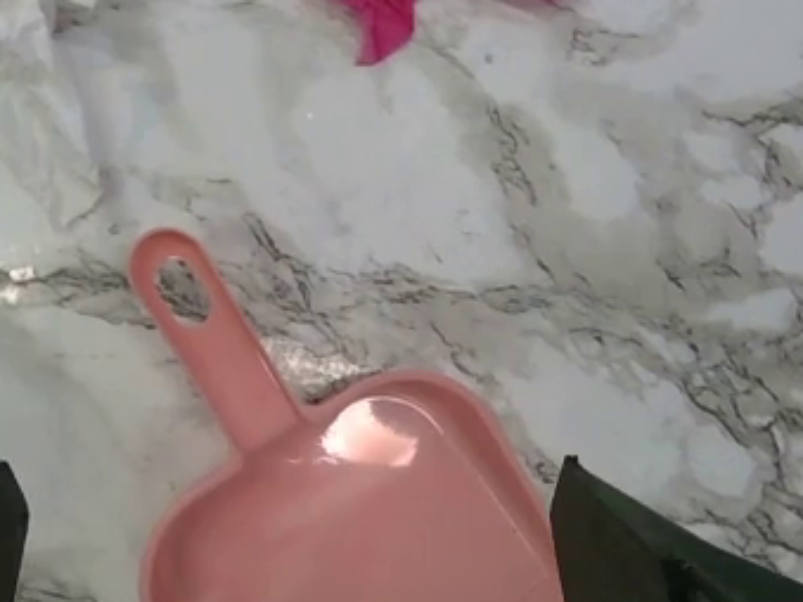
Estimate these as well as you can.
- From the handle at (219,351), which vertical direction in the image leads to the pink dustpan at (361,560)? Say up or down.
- Down
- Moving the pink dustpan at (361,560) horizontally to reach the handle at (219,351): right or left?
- Left
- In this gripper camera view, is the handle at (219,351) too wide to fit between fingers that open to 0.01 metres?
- Yes
